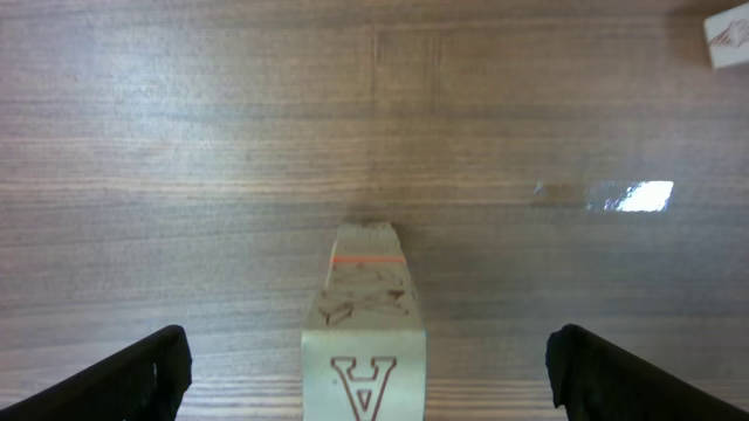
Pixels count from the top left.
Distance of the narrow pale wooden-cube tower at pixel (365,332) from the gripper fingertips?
0.6 centimetres
